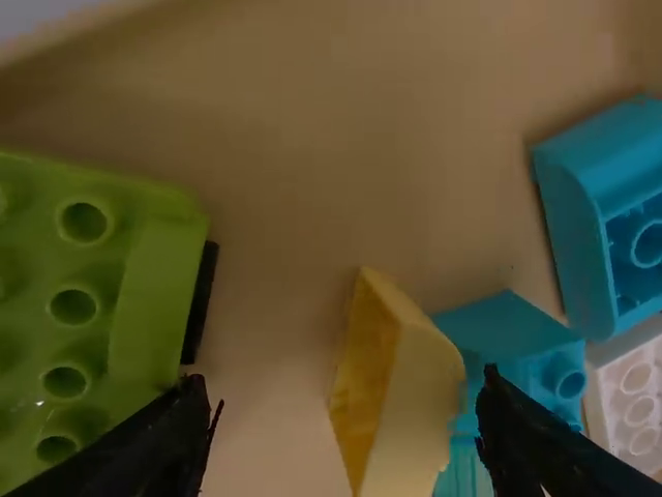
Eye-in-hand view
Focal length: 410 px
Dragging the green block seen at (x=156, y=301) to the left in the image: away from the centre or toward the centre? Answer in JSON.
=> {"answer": "away from the centre"}
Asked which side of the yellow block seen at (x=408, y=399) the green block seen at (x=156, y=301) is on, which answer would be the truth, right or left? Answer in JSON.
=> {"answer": "left"}
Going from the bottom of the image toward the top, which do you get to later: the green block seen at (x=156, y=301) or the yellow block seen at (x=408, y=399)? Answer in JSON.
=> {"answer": "the green block"}
